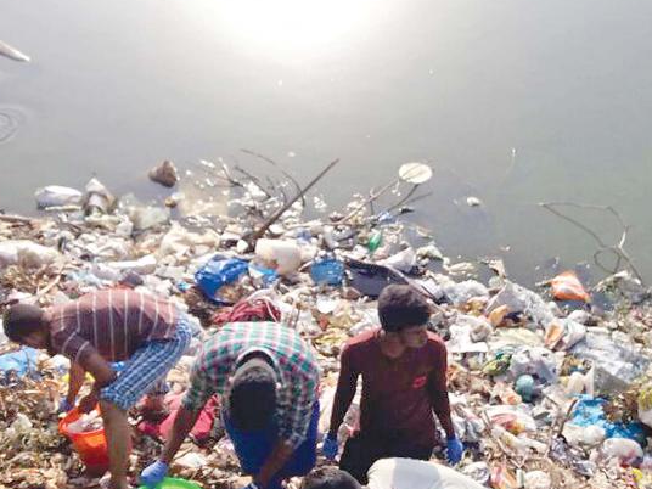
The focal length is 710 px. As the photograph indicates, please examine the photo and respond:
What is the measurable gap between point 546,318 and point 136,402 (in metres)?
3.45

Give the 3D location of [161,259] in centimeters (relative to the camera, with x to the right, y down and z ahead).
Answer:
(-129, 12, 558)

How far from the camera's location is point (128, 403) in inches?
110

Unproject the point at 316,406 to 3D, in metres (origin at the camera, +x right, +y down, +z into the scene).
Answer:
(-0.04, 0.64, 2.79)

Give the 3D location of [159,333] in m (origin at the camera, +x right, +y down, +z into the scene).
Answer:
(-0.69, 0.37, 2.97)

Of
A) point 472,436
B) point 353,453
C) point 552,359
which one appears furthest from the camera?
point 552,359

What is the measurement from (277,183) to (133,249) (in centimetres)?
180

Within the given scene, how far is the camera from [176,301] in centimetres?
482

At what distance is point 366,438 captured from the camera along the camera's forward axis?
2978mm

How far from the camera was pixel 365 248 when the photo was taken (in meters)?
6.25

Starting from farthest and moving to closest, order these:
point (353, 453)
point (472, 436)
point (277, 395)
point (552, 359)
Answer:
point (552, 359), point (472, 436), point (353, 453), point (277, 395)

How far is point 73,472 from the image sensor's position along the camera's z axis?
317 centimetres

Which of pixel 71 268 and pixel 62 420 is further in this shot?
pixel 71 268

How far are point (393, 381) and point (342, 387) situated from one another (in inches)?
8.9

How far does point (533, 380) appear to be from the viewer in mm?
4456

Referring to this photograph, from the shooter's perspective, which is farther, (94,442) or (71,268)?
(71,268)

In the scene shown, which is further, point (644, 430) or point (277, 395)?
point (644, 430)

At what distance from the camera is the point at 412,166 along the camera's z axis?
697 cm

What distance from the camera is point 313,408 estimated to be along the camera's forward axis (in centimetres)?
274

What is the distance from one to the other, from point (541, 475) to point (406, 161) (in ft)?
14.1

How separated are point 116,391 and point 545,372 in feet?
9.17

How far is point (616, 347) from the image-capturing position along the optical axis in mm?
4786

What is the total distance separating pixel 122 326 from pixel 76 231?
335 cm
